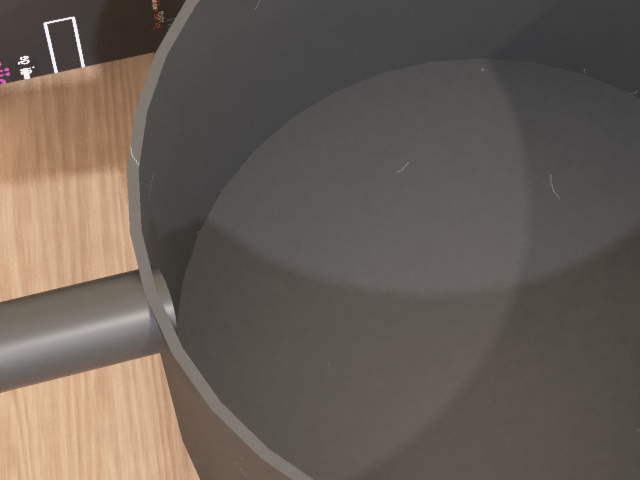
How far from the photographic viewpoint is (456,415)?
26.04 inches

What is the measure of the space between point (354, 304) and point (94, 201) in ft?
0.290

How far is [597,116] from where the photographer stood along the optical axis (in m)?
0.702

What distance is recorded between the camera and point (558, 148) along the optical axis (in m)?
0.697

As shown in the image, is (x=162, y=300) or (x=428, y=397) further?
(x=428, y=397)

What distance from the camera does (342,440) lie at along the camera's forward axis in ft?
2.159

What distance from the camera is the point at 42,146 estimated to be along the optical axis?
703 mm

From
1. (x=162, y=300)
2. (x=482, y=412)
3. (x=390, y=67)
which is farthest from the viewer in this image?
(x=390, y=67)

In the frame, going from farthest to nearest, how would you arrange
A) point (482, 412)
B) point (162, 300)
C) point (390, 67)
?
point (390, 67), point (482, 412), point (162, 300)

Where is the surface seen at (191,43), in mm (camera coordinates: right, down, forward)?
(-34, -53, 600)

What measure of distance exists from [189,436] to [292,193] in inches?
4.02

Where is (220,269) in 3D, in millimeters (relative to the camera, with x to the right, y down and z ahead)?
(-30, 9, 680)

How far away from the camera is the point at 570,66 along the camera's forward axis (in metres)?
0.706

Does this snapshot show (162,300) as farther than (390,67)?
No

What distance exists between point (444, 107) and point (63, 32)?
0.397ft

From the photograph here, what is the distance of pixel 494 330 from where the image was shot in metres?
0.672

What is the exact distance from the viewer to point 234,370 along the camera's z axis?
66.7cm

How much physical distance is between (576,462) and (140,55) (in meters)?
0.191

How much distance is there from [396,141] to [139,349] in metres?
0.165

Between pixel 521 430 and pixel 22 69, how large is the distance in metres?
0.194

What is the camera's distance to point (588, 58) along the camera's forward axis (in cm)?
69.8

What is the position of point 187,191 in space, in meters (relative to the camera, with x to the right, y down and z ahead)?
(-0.039, -0.014, 0.653)

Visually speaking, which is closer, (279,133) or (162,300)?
(162,300)
